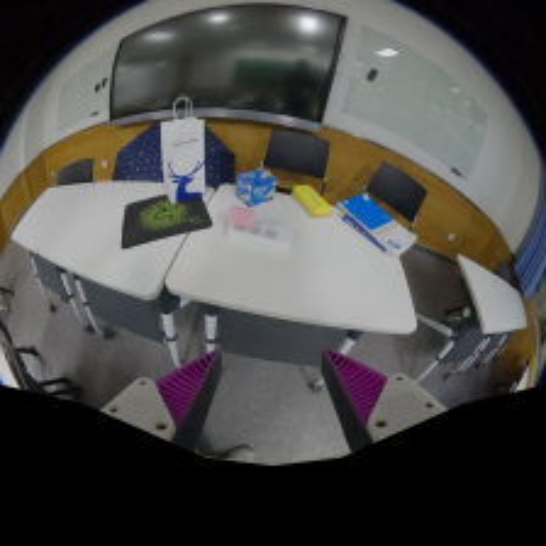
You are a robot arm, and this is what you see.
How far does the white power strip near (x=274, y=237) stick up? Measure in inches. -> approximately 1.3 inches
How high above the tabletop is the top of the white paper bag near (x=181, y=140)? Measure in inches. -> approximately 11.0 inches
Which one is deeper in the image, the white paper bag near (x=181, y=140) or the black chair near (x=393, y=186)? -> the black chair
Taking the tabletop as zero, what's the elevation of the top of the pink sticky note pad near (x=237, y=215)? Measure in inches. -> approximately 3.6 inches
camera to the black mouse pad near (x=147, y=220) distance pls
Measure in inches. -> approximately 23.0 inches
